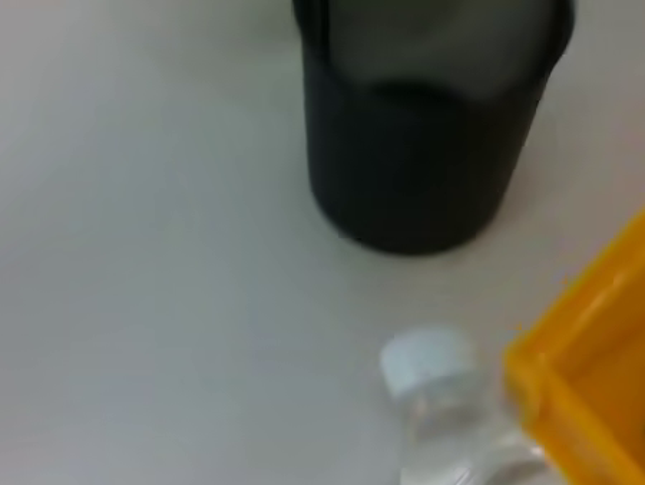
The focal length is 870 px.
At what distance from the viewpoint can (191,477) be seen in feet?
0.986

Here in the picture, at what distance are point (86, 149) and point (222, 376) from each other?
0.115 m

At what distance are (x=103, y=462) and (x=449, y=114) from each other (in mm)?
168

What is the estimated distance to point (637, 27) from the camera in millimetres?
388

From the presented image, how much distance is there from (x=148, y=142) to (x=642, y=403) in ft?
0.716

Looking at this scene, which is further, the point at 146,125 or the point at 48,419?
the point at 146,125

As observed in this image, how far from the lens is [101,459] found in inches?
11.94

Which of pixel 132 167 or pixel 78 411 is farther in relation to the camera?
pixel 132 167

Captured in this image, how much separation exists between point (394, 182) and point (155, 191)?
0.109 m

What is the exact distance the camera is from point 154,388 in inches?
12.40

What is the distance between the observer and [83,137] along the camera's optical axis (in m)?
0.364

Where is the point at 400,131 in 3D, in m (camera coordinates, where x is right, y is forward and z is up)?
(0.024, 0.261, 0.033)

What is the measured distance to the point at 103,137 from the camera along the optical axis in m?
0.364

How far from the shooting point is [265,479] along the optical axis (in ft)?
0.984

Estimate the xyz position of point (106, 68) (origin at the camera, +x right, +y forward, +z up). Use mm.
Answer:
(-92, 380, 75)

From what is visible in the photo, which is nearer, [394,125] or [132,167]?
[394,125]

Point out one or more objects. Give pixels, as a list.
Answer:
- pen holder [432, 105]

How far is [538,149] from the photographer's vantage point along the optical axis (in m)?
0.360
